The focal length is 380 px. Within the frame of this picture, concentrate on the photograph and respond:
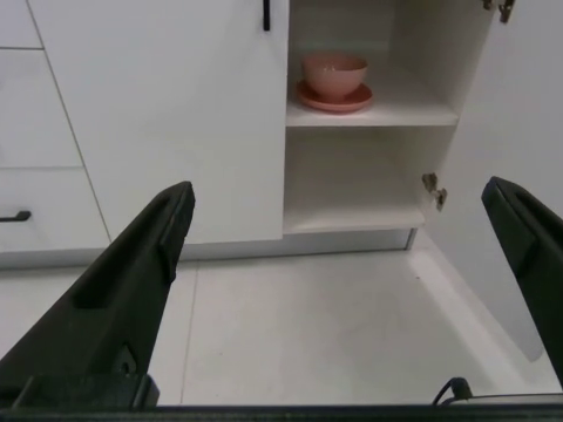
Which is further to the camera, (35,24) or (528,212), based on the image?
(35,24)

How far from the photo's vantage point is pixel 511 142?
67.4cm

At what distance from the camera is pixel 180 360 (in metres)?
0.814

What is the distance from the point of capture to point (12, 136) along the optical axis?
750 millimetres

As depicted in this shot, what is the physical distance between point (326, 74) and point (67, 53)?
0.464 m

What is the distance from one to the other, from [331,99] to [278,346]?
54.8 centimetres

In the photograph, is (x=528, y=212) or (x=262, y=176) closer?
(x=528, y=212)

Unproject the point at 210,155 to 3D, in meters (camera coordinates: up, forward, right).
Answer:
(0.112, 0.796, -0.142)

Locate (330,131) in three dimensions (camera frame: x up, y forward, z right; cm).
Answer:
(25.9, 125.8, 16.1)

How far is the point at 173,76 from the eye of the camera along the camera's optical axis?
27.56 inches

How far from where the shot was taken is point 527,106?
2.080 feet

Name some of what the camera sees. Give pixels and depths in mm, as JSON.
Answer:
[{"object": "plate", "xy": [334, 100], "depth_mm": 828}, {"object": "bowl", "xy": [334, 74], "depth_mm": 793}]

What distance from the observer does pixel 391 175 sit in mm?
1107

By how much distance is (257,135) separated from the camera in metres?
0.782

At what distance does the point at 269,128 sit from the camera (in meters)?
0.775

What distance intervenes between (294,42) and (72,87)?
0.694 meters

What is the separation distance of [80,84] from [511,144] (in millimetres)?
777
